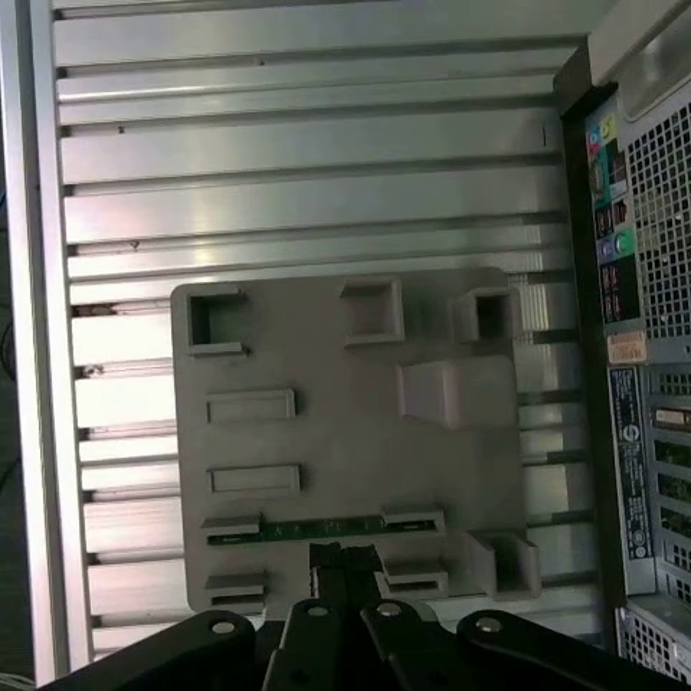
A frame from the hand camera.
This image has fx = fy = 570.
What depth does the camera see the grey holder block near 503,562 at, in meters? Somewhere near 0.344 m.
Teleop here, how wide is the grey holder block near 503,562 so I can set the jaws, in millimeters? Somewhere near 43 mm.
